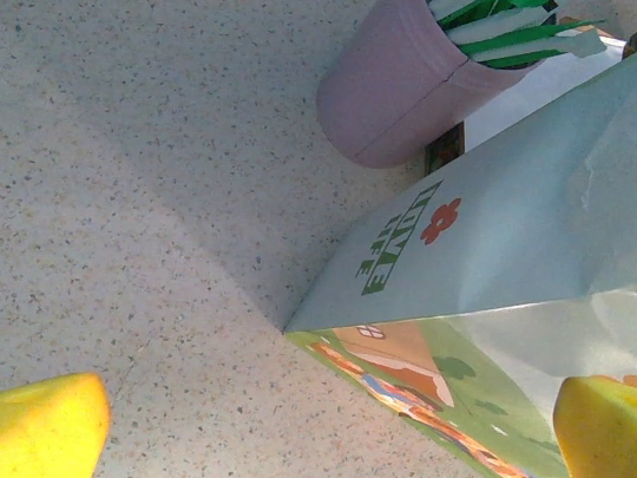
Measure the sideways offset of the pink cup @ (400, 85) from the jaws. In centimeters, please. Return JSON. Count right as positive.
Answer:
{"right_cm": 4.3}
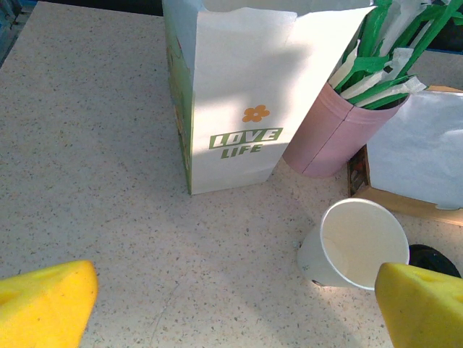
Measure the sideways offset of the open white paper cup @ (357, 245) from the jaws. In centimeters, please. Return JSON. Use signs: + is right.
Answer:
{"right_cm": 14.6}
